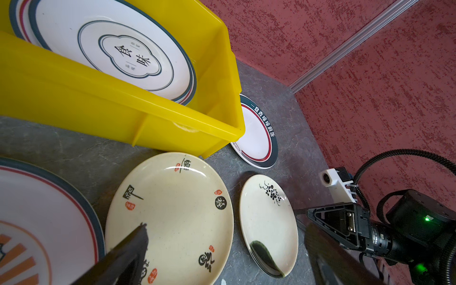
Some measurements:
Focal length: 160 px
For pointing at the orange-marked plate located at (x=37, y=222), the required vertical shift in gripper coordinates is down.
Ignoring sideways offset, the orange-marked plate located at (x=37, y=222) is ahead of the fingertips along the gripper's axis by 3 centimeters.
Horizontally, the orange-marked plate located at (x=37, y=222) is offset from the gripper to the left.
